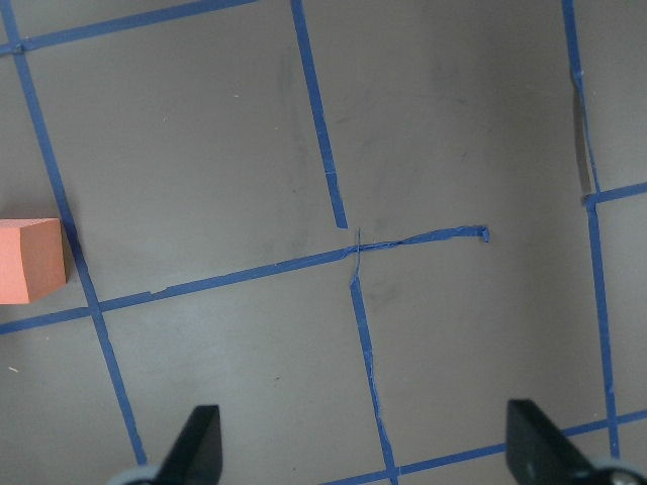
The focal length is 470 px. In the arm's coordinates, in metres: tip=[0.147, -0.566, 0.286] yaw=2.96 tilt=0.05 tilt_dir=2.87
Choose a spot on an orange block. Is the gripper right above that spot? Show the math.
Orange block: at (32, 270)
Spot straight below the gripper: (325, 272)
Gap right in the picture ≈ -0.240 m
Gap up in the picture ≈ 0.019 m
Picture right, in the arm's axes = (cos(yaw), sin(yaw)) = (cos(2.96), sin(2.96)) = (-0.984, 0.181)
Picture up, in the arm's axes = (-sin(yaw), cos(yaw)) = (-0.181, -0.984)
Move = gap right × picture right + gap up × picture up = -0.240 × (-0.984, 0.181) + 0.019 × (-0.181, -0.984) = (0.233, -0.062) m
Goal = tip + move = (0.147, -0.566) + (0.233, -0.062) = (0.380, -0.628) m
Length of the move = √(0.233² + (-0.062)²) = 0.241 m
Lined up (within 0.02 m)? 0.241 ≥ 0.02, so no
